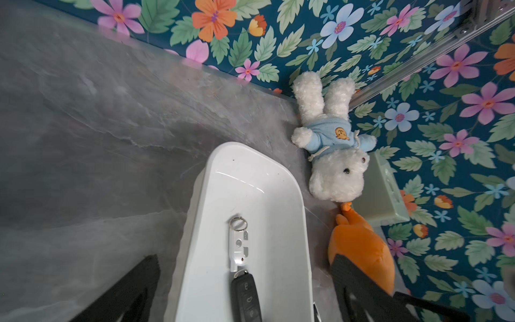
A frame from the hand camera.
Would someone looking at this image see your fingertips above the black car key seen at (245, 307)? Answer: yes
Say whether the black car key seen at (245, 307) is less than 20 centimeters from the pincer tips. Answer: yes
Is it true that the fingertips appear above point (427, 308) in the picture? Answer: yes
